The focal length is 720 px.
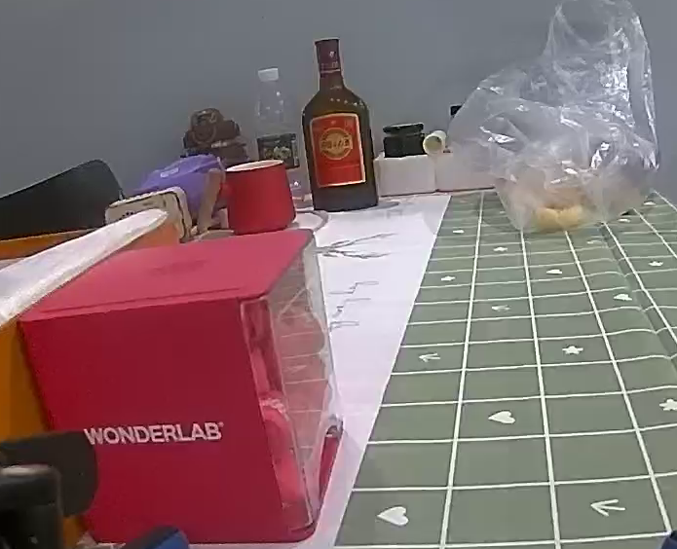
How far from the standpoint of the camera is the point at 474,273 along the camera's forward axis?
26.96 inches

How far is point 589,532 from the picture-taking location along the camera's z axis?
0.943ft

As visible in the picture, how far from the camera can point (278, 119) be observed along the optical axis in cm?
115.1

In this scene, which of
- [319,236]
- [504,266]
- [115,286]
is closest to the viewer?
[115,286]

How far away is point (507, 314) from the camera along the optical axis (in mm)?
566

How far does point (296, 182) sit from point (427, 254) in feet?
1.420

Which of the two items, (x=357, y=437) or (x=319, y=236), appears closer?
(x=357, y=437)

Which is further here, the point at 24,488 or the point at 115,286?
the point at 115,286

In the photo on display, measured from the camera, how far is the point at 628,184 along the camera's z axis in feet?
2.515

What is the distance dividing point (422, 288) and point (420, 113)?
0.607 meters

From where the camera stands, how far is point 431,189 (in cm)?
113.1

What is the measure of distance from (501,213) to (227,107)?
1.814ft

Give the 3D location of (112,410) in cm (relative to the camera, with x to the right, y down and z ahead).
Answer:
(-10.1, 5.7, 30.8)

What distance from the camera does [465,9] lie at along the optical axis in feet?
3.721

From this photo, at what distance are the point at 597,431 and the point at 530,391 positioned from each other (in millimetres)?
65

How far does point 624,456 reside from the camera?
1.114 ft

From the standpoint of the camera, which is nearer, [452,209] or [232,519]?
[232,519]

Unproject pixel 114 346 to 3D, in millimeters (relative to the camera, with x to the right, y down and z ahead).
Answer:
(-95, 28, 299)

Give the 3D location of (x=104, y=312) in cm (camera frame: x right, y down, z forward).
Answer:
(-9.8, 1.4, 29.6)

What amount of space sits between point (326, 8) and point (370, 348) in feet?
2.664

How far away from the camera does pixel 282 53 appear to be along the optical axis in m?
1.203

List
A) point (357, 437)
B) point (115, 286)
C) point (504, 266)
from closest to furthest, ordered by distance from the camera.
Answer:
point (115, 286) → point (357, 437) → point (504, 266)

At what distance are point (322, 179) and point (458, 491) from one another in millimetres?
772
